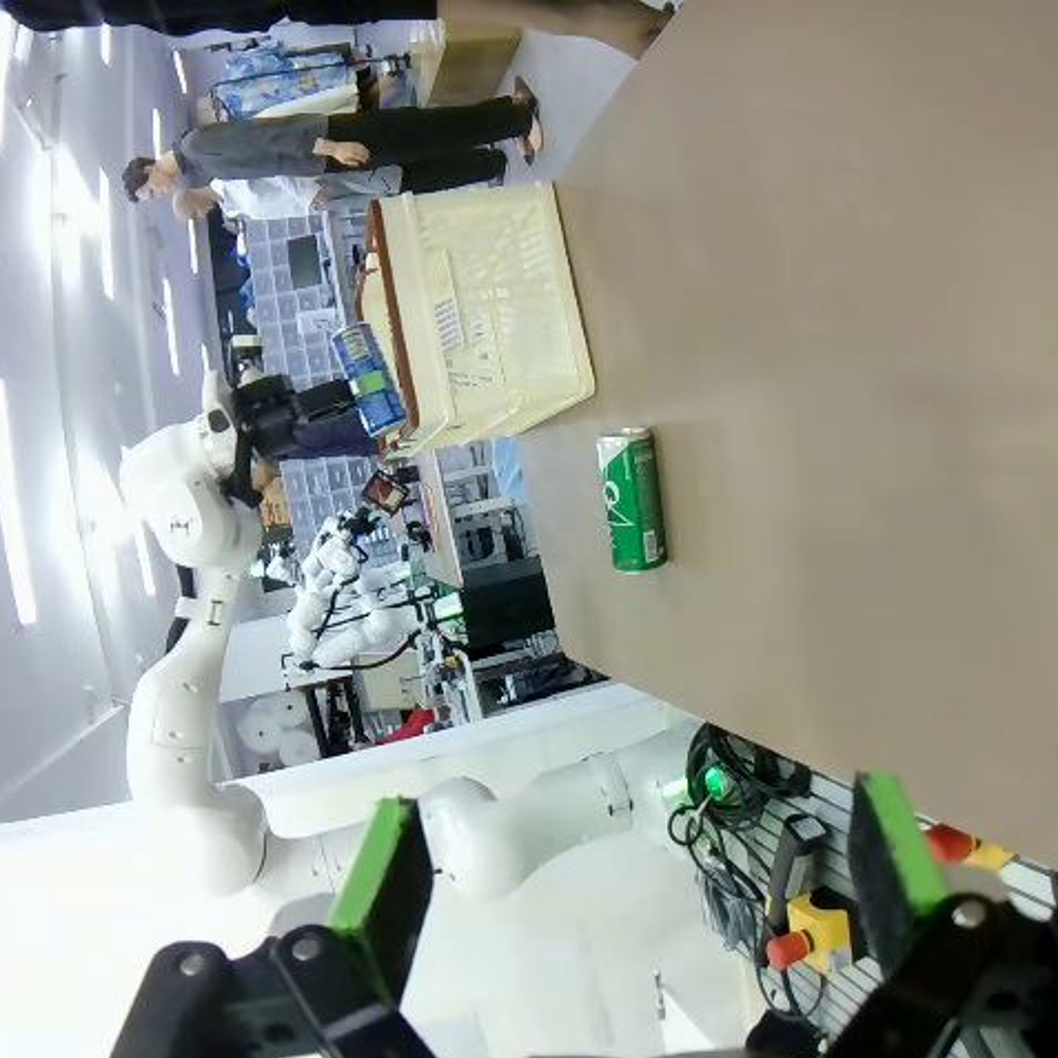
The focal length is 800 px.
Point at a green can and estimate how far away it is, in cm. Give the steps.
Position in the image: (628, 449)
Endpoints: (624, 429), (641, 570)
Size in pixels = sqrt((641 - 624)^2 + (570 - 429)^2) = 142 px
True size: about 13.1 cm
Distance from the camera = focal length * true size / size in pixels = 800 * 13.1 / 142 = 73.8 cm
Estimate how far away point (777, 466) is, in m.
0.535
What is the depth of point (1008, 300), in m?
0.311
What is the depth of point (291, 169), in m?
2.912
